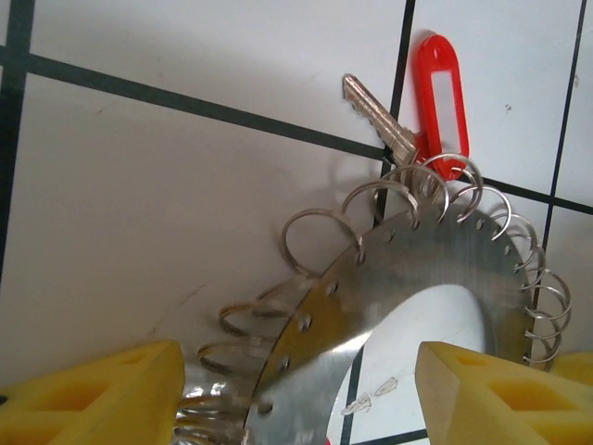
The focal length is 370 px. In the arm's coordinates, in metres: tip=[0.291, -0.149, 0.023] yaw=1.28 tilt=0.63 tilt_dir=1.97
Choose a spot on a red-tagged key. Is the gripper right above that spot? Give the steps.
Red-tagged key: at (437, 79)
Going straight down, the gripper lands at: (285, 346)
Offset right in the picture ≈ 0.060 m
Offset up in the picture ≈ 0.082 m
Picture right, in the arm's axes = (cos(yaw), sin(yaw)) = (cos(1.28), sin(1.28)) = (0.287, 0.958)
Picture up, in the arm's axes = (-sin(yaw), cos(yaw)) = (-0.958, 0.287)
Move = offset right × picture right + offset up × picture up = 0.060 × (0.287, 0.958) + 0.082 × (-0.958, 0.287) = (-0.061, 0.081) m
New position = tip + move = (0.291, -0.149) + (-0.061, 0.081) = (0.230, -0.068) m
Length of the move = √((-0.061)² + 0.081²) = 0.101 m
Lined up (within 0.02 m)? 0.101 ≥ 0.02, so no
